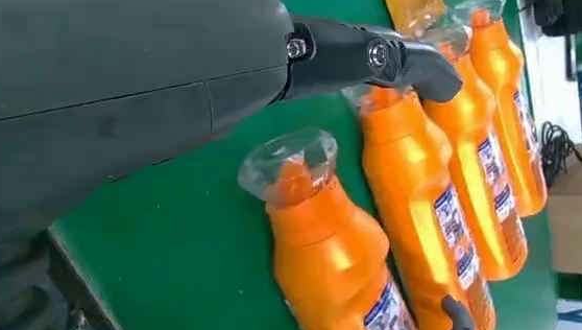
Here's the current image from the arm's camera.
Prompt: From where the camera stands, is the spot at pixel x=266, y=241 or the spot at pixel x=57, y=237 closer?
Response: The spot at pixel x=57, y=237

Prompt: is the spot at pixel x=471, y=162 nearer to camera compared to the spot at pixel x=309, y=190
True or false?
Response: False

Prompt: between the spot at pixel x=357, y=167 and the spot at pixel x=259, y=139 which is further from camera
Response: The spot at pixel x=357, y=167

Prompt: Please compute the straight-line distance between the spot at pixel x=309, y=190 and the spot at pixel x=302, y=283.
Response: 0.058 m

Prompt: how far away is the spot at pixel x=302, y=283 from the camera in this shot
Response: 0.270 m

